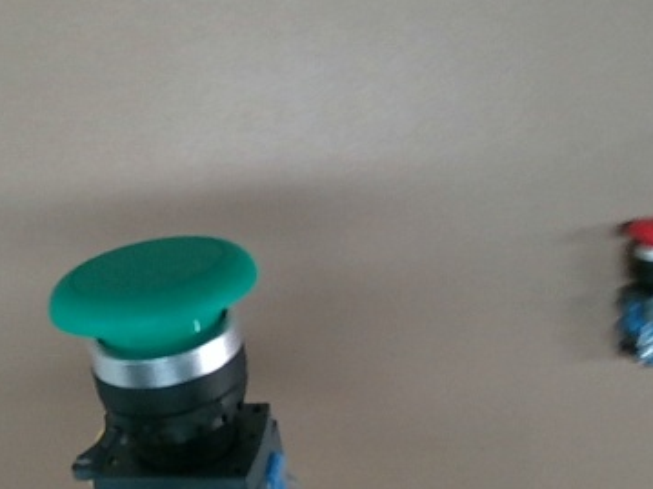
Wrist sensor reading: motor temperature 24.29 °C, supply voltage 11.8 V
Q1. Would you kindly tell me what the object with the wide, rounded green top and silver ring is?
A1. A mushroom-head push button

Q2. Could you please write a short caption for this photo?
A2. Two push buttons against a plain surface

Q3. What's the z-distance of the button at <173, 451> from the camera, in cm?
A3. Around 13.1 cm.

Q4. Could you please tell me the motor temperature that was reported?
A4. 24.29 °C

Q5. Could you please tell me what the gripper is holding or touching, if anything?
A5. Nothing that can be seen

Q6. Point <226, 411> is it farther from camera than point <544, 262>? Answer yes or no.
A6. No.

